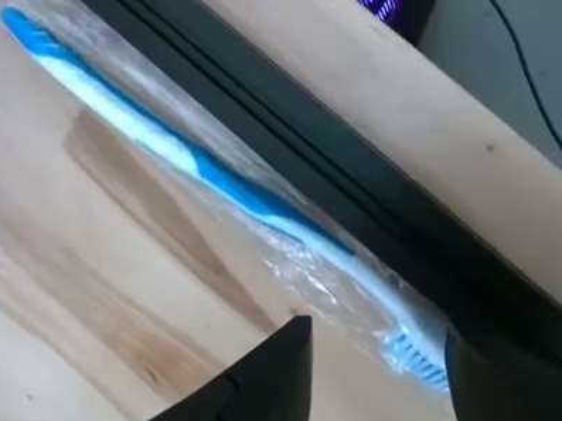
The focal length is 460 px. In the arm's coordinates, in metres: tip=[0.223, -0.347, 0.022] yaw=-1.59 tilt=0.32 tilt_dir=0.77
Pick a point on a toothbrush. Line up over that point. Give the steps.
Toothbrush: pixel (415, 342)
Where the gripper would land: (390, 312)
Gap right in the picture: about 0.007 m
Gap up in the picture: about -0.009 m
Picture right, in the arm's axes = (cos(yaw), sin(yaw)) = (cos(-1.59), sin(-1.59)) = (-0.019, -1.000)
Picture up, in the arm's axes = (-sin(yaw), cos(yaw)) = (1.000, -0.019)
Move = gap right * picture right + gap up * picture up = 0.007 * (-0.019, -1.000) + (-0.009) * (1.000, -0.019) = (-0.009, -0.007) m
Goal = tip + move = (0.223, -0.347) + (-0.009, -0.007) = (0.214, -0.354) m
Distance to move = sqrt((-0.009)^2 + (-0.007)^2) = 0.011 m
Lined up already (within 0.02 m)? 0.011 < 0.02, so yes
